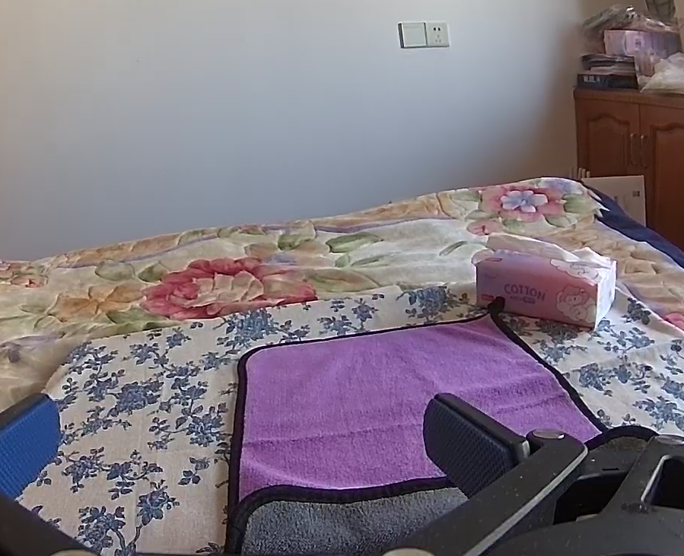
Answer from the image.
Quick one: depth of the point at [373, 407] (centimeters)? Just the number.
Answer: 47.6
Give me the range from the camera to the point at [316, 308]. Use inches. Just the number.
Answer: 27.9
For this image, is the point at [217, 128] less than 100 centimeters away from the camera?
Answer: No
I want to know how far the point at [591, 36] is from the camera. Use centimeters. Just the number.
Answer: 184.7
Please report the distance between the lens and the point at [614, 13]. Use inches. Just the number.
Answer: 65.1
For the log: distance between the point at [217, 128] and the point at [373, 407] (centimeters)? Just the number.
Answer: 149.4
